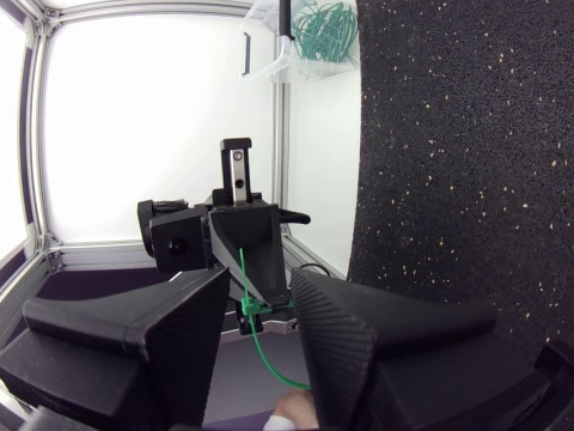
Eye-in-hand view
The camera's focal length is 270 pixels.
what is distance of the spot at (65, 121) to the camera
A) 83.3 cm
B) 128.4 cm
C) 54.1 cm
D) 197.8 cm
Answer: C)
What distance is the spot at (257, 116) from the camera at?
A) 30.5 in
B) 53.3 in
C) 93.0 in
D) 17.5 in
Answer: A)
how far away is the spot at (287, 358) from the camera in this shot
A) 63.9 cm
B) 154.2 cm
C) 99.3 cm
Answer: B)
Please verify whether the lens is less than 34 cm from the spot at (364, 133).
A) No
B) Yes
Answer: A)
